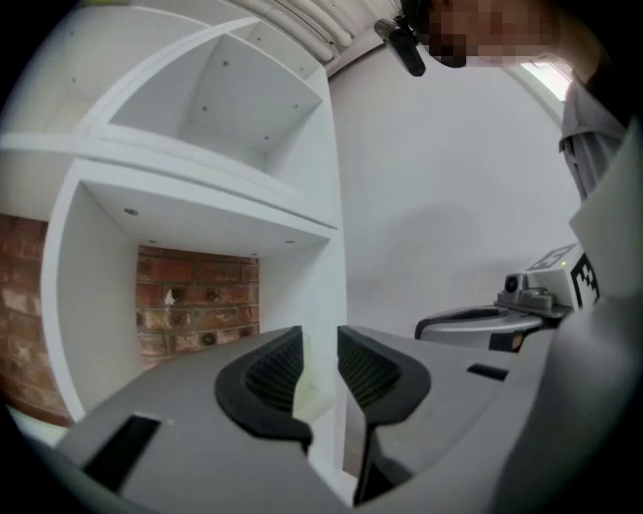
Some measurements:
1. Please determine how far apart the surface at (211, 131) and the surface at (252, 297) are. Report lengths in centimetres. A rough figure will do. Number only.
48
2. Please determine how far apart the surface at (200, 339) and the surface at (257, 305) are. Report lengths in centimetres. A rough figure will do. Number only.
18
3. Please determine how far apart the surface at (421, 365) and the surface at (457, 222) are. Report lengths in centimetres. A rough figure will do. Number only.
47
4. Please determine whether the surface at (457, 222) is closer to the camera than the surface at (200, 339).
no
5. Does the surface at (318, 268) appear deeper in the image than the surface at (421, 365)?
yes
